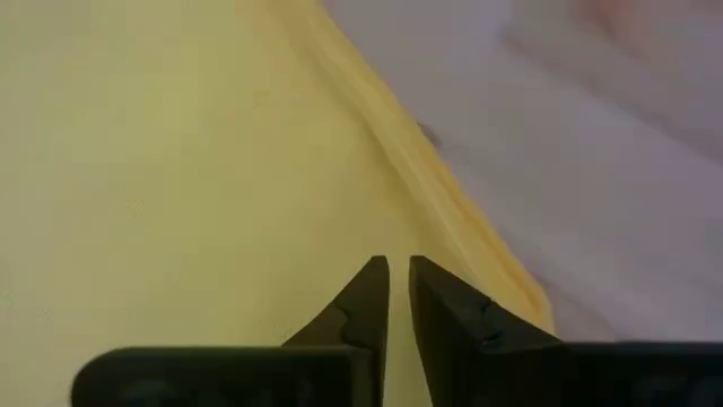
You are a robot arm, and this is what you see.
**Distance of the spot at (69, 335) from the lens, in centimeters?**
13.7

**camera to the spot at (595, 86) distance pls
Give it in centimeters.**
14.9

**Please tell me the depth of the spot at (591, 176) as seen from the camera. Give it in centimeters.**
14.0

